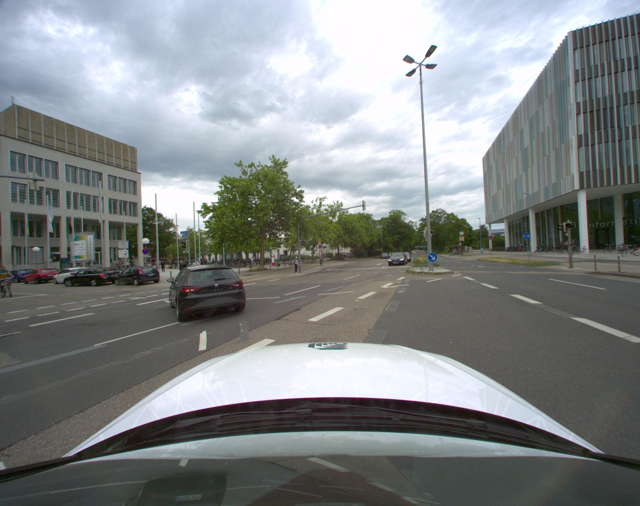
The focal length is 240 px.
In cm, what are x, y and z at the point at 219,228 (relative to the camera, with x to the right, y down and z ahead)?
(-886, -210, 2138)

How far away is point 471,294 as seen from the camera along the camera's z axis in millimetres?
8089

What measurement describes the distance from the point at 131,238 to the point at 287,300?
89.7m

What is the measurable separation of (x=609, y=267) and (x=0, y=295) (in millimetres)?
39083

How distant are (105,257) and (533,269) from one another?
193ft

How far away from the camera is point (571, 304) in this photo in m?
6.28

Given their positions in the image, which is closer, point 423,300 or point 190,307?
point 190,307

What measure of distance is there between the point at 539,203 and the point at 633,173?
39.7 feet

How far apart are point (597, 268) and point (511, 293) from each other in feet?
37.8

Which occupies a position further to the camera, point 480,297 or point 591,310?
point 480,297

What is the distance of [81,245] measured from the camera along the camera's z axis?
29.3m

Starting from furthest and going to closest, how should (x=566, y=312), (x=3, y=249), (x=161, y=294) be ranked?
(x=3, y=249) > (x=161, y=294) > (x=566, y=312)

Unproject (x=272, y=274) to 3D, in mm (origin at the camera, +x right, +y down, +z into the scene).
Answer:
(-4706, 2055, 23691)

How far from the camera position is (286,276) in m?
21.7

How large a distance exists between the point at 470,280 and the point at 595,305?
586 cm

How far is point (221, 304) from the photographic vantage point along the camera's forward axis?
6.05m

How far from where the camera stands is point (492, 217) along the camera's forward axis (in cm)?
6498

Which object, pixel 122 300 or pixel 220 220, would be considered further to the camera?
pixel 220 220

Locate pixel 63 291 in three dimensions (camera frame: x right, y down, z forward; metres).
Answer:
(-18.73, 2.74, 17.88)

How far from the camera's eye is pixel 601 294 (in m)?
7.44

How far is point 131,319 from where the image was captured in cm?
724

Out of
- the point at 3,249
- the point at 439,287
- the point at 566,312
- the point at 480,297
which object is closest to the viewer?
the point at 566,312

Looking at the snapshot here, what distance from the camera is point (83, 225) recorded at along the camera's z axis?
44.6 m
